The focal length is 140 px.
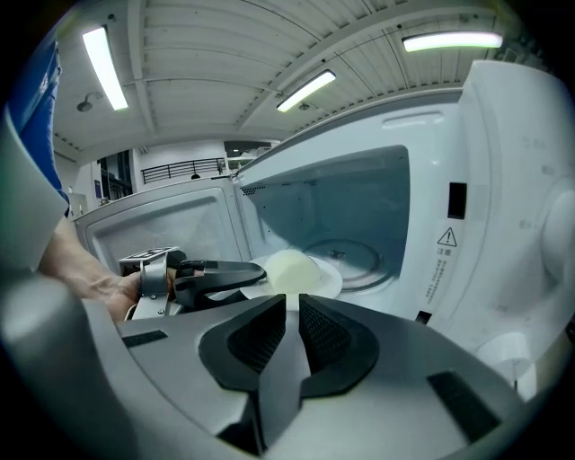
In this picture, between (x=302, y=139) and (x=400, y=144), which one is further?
(x=302, y=139)

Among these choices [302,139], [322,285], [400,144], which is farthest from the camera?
[322,285]

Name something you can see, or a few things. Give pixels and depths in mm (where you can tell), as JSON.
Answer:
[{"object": "door", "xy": [163, 225], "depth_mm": 197}, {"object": "glass turntable", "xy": [350, 256]}, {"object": "dish", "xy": [329, 283], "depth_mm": 186}, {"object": "microwave", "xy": [503, 207]}]

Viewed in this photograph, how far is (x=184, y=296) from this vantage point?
122 mm

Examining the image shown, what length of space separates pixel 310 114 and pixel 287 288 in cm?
397.2

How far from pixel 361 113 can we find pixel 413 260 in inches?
4.31

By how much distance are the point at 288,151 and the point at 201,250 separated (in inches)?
9.94

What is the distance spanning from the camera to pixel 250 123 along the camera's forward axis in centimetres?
286.9

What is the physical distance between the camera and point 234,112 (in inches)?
88.22

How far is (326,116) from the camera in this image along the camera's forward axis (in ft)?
9.552

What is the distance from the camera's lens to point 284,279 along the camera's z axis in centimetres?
18.1

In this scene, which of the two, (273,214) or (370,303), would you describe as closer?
(370,303)

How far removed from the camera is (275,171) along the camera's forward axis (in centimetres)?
16.1

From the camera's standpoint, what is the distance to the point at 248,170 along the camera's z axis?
0.214 metres

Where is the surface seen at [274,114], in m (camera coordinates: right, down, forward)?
(-0.357, -2.658, 2.647)

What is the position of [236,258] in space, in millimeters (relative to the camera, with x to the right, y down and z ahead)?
(-121, 71, 295)

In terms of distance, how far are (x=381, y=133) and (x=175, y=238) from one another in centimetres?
32.6

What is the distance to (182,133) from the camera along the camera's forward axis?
2119 millimetres
